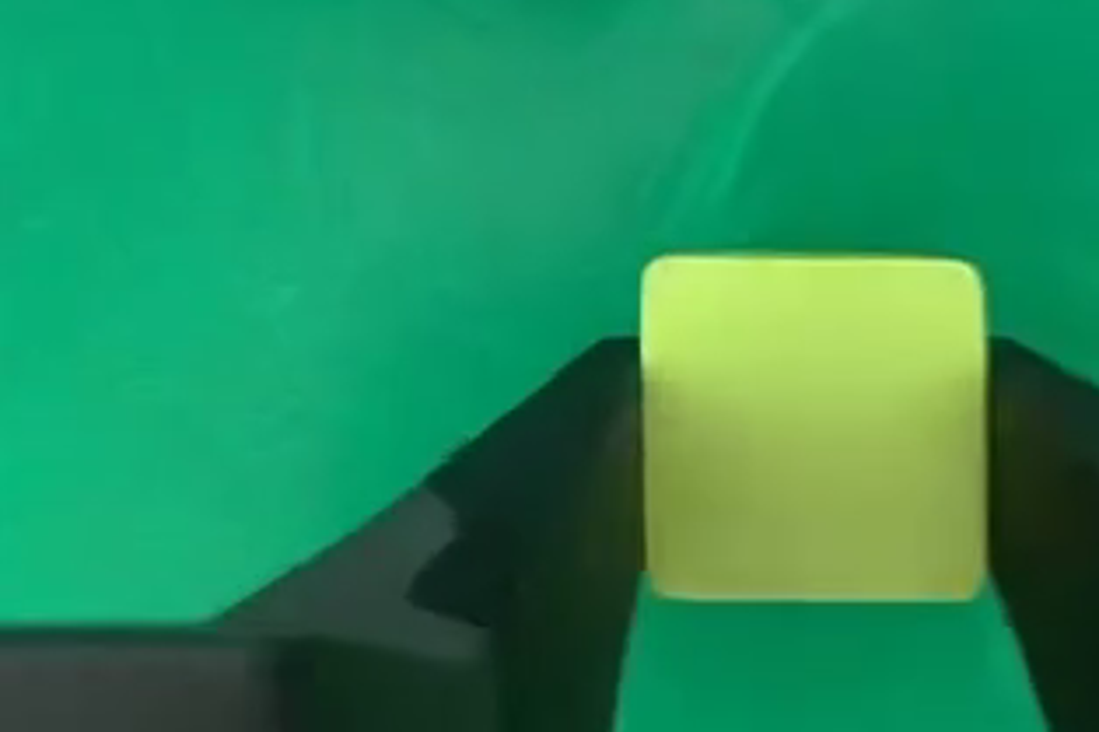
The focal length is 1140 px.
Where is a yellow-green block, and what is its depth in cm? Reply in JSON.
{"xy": [813, 432], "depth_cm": 10.1}
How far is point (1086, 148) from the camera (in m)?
0.130
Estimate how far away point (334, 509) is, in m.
0.133
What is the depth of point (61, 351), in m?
0.135
